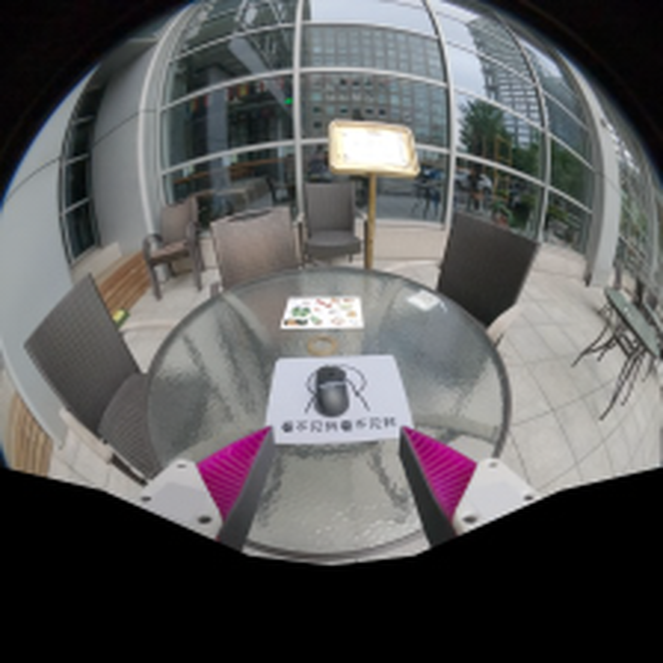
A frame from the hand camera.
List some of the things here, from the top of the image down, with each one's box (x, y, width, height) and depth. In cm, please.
gold sign stand: [329, 121, 91, 148], 101.4 cm
brown wicker chair: [302, 181, 59, 79], 246.5 cm
brown wicker chair: [142, 195, 62, 104], 254.2 cm
brown wicker chair: [210, 207, 89, 80], 144.1 cm
brown wicker chair: [438, 213, 101, 116], 114.3 cm
wooden bench: [95, 252, 56, 62], 215.8 cm
colorful sticker sheet: [281, 296, 83, 33], 72.9 cm
white mouse pad: [266, 355, 145, 89], 45.4 cm
black computer mouse: [314, 367, 35, 50], 45.6 cm

